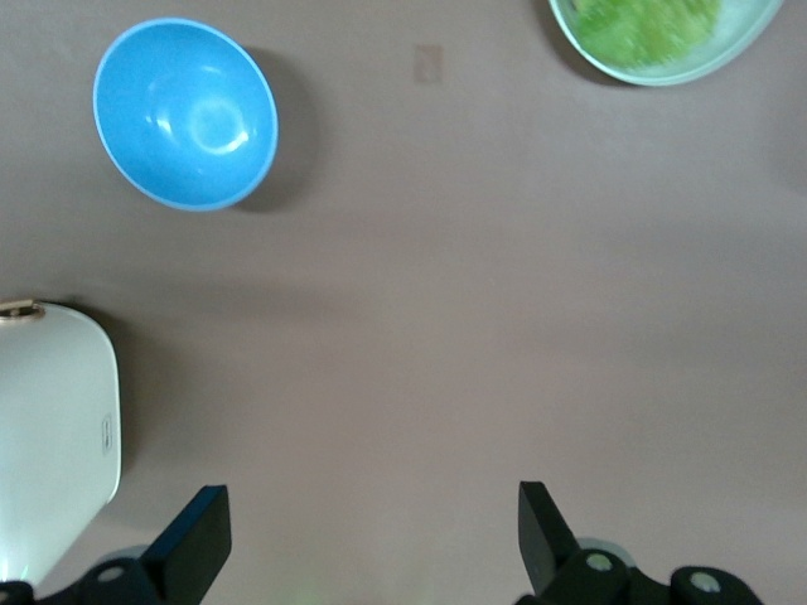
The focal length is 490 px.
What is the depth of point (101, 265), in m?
0.45
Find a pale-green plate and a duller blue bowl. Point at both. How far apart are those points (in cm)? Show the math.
Pale-green plate: pixel (744, 44), depth ~ 38.6 cm
Duller blue bowl: pixel (187, 114), depth ~ 40.4 cm
Gap across the image ~ 45.4 cm
Depth gap = 40.4 - 38.6 = 1.8 cm
Straight-line distance = sqrt(gap across the image**2 + depth gap**2) = sqrt(45.4**2 + 1.8**2) = 45.4 cm
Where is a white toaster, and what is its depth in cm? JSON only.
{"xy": [49, 443], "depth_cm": 38.7}
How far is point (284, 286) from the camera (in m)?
0.47
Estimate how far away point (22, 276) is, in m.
0.45
